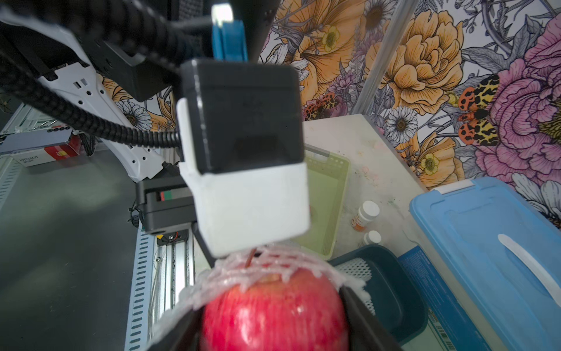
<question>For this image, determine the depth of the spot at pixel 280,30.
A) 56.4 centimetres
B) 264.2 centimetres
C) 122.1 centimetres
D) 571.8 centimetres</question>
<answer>A) 56.4 centimetres</answer>
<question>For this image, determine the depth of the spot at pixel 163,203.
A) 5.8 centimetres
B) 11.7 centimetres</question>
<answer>B) 11.7 centimetres</answer>
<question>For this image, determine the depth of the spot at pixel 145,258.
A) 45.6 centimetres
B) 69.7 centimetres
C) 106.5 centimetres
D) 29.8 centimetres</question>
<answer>A) 45.6 centimetres</answer>
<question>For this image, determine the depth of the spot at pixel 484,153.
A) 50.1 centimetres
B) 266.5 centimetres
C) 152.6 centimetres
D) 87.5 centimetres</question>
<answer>A) 50.1 centimetres</answer>
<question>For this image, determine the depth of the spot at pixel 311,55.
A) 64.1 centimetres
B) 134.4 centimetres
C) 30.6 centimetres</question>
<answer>A) 64.1 centimetres</answer>
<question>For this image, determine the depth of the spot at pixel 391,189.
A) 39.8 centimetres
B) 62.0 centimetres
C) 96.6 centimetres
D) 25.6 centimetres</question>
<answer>B) 62.0 centimetres</answer>
